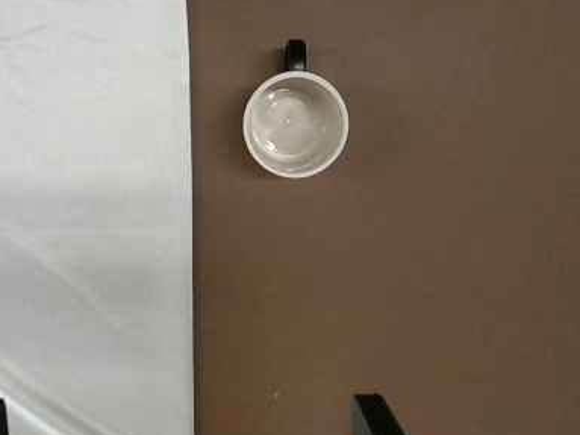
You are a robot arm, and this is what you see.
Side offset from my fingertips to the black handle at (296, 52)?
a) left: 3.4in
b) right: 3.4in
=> b
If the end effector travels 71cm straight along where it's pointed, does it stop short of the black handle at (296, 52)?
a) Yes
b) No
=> b
